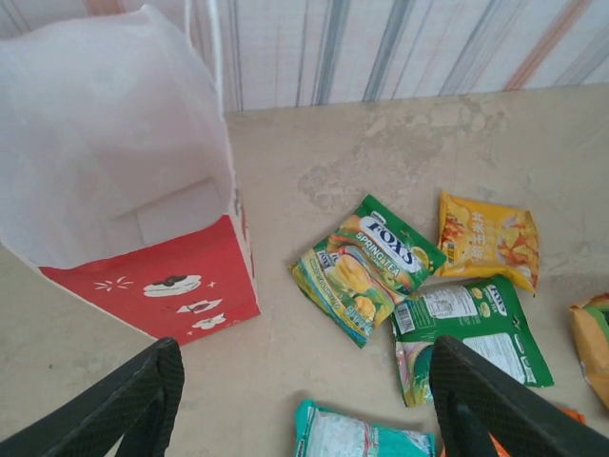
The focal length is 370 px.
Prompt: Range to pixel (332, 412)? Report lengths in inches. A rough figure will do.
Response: The camera is 16 inches from pixel (332, 412).

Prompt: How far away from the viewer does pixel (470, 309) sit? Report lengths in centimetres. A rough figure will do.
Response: 45 centimetres or so.

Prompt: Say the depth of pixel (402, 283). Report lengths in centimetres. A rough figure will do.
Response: I'd say 46 centimetres.

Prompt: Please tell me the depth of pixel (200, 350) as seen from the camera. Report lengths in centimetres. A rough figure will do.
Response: Roughly 43 centimetres.

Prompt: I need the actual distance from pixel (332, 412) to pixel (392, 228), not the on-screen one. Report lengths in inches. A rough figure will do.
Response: Roughly 9 inches in a straight line.

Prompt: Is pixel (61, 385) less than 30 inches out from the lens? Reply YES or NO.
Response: YES

